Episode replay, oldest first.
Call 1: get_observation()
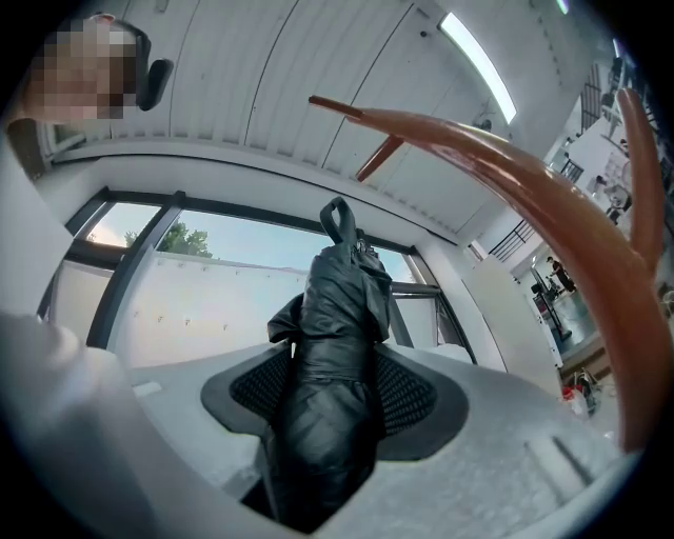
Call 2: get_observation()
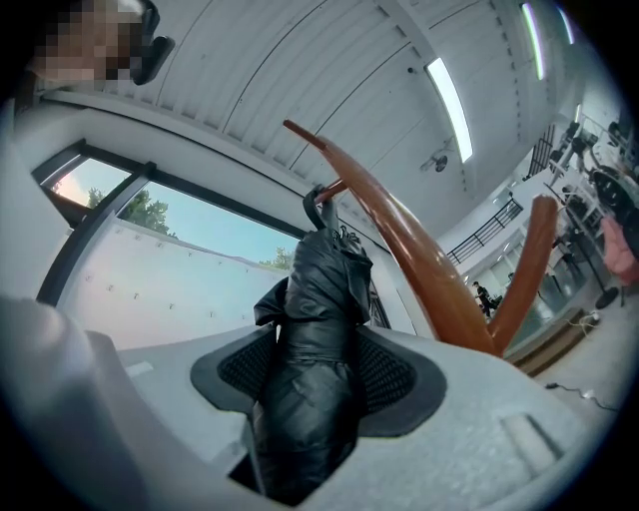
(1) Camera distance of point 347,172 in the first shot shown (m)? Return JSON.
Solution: {"value_m": 1.446}
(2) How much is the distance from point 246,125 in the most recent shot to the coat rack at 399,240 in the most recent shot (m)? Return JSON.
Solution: {"value_m": 1.563}
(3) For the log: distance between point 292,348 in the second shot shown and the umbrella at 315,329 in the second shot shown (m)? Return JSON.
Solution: {"value_m": 0.020}
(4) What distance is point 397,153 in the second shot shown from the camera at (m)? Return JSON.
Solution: {"value_m": 1.415}
